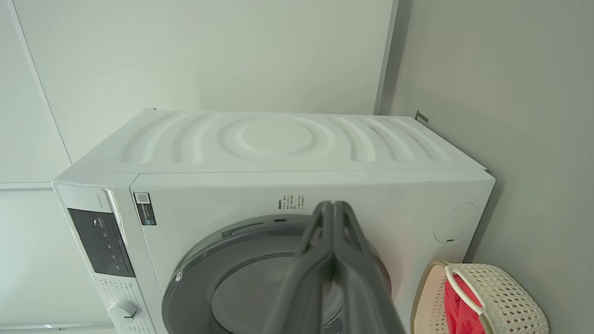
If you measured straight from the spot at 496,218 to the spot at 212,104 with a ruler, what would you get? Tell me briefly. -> The distance is about 878 mm.
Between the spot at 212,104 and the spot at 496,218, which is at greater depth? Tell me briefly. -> The spot at 212,104, I'd say.
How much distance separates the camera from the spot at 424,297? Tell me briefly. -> 557 mm.
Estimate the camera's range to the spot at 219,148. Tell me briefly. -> About 650 mm.
